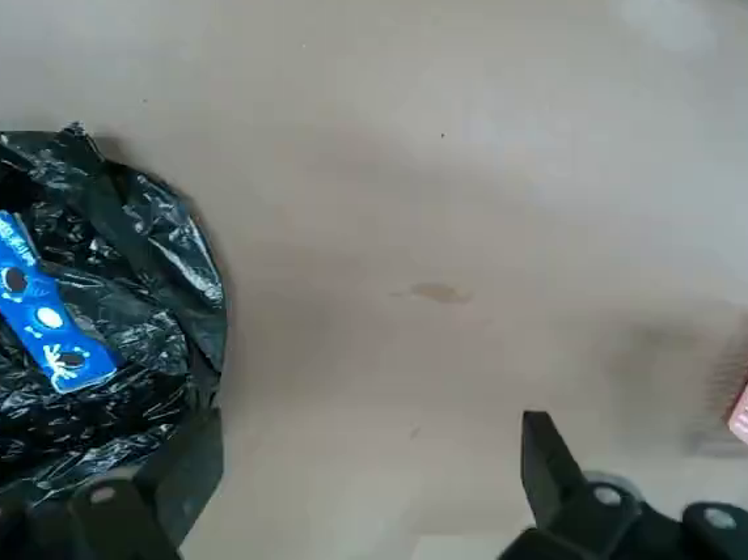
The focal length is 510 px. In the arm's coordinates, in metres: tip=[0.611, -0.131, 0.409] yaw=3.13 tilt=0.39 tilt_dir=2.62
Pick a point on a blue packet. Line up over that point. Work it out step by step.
Blue packet: pixel (72, 357)
Spot straight below the gripper: (265, 187)
Error right in the image: about -0.187 m
Error up in the image: about -0.133 m
Image right, in the arm's axes = (cos(yaw), sin(yaw)) = (cos(3.13), sin(3.13)) = (-1.000, 0.012)
Image up, in the arm's axes = (-sin(yaw), cos(yaw)) = (-0.012, -1.000)
Move = error right * image right + error up * image up = -0.187 * (-1.000, 0.012) + (-0.133) * (-0.012, -1.000) = (0.189, 0.131) m
Target = tip + move = (0.611, -0.131) + (0.189, 0.131) = (0.800, 0.000) m
Length of the move = sqrt(0.189^2 + 0.131^2) = 0.230 m
Lined up before the move (within 0.02 m)? 0.230 >= 0.02, so no
